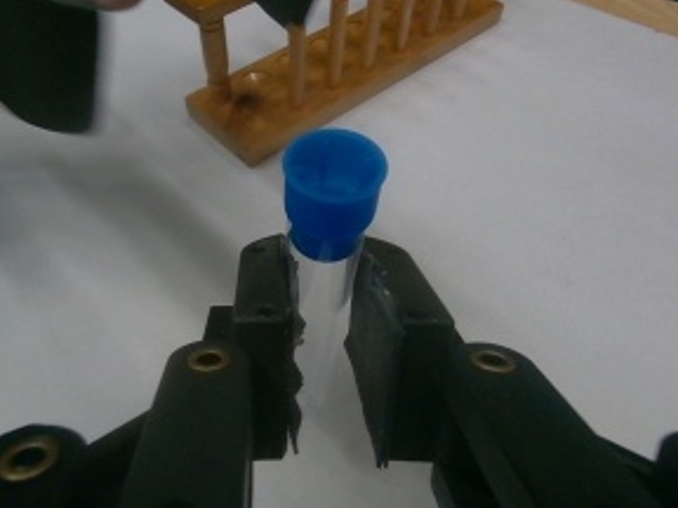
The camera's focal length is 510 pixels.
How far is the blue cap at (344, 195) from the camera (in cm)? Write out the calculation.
Physical size ≈ 1.2 cm
Opposite edges: (286, 195), (377, 195)
Size in pixels = 377 - 286 = 91 px
Distance from the camera = focal length · physical size / size in pixels = 510 · 1.2 / 91 = 6.7 cm
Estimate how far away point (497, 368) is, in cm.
6.9
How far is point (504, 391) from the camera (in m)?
0.064
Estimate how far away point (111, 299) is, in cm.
24.9
